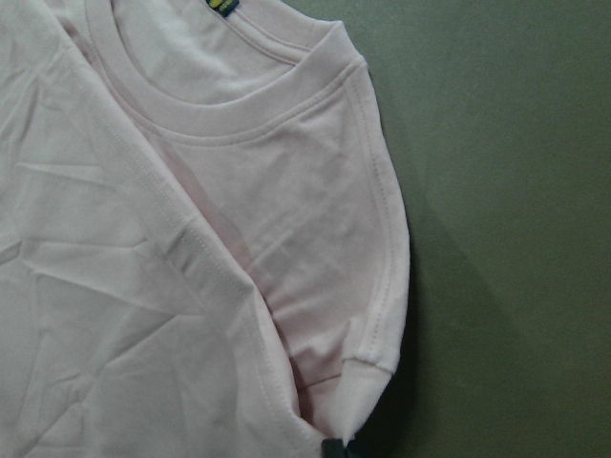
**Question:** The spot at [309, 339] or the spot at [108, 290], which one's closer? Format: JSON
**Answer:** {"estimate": "spot at [309, 339]"}

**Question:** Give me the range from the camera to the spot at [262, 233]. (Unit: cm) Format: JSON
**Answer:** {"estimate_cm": 20.9}

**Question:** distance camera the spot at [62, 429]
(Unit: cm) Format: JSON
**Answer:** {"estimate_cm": 23.2}

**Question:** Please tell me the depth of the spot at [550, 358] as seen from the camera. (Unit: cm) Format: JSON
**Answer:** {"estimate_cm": 17.1}

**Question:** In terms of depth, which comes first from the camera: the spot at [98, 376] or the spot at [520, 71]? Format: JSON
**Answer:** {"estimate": "spot at [520, 71]"}

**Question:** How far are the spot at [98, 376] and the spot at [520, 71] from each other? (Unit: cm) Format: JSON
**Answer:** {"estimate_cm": 24.6}

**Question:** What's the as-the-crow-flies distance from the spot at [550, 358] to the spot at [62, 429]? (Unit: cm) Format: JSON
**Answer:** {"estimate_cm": 23.8}

